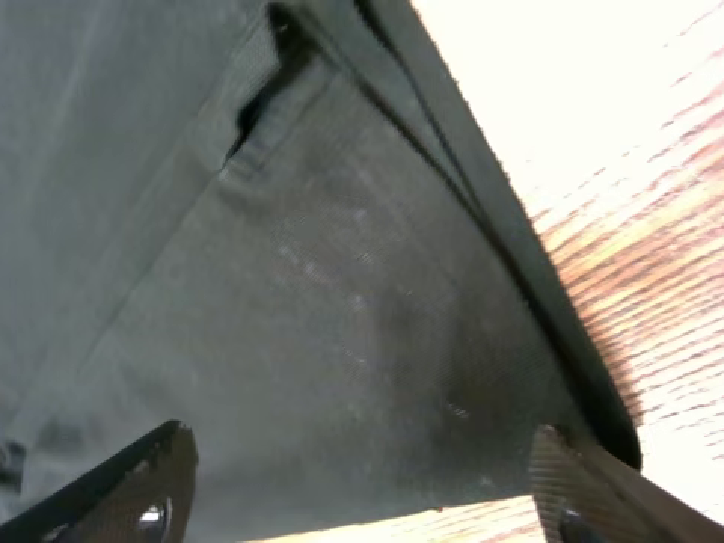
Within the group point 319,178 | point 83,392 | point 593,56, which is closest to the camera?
point 593,56

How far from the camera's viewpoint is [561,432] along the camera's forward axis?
0.280ft

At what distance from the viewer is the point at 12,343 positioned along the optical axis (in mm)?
294

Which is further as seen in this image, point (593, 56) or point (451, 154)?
point (451, 154)

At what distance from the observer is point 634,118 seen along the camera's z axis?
0.102 meters

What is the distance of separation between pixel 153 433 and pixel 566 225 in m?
0.099

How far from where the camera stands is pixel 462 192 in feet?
0.410

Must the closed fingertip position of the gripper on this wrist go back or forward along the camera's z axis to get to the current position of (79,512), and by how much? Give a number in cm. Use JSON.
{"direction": "back", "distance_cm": 3.5}

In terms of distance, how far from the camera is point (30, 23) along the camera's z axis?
19.3 centimetres

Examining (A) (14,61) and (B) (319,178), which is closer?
(B) (319,178)

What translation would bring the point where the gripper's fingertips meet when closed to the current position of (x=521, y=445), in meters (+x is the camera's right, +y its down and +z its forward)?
(0.045, 0.015, 0.044)

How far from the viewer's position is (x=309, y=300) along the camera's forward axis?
0.162 m

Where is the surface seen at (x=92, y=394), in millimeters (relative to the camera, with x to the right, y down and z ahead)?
(-144, 66, 260)

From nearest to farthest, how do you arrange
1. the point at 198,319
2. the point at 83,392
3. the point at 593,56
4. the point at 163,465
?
the point at 163,465
the point at 593,56
the point at 198,319
the point at 83,392

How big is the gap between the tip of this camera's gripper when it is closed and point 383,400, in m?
0.065

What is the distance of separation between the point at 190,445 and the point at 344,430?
0.084 metres

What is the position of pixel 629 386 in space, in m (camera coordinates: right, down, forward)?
(0.066, 0.029, 0.120)

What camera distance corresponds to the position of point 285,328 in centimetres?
17.2

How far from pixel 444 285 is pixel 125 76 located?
0.136m

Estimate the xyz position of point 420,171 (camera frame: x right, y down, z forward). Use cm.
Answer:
(1.5, -2.7, 12.9)

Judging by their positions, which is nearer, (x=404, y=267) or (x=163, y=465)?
(x=163, y=465)

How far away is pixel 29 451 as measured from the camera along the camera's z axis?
1.084 feet

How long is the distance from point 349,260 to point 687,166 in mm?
89

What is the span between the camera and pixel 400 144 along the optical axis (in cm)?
13.0

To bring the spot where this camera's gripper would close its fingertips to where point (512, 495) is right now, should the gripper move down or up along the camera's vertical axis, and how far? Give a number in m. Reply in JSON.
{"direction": "down", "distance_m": 0.032}

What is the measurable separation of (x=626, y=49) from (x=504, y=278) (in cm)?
5.7

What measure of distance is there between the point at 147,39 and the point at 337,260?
10.0 centimetres
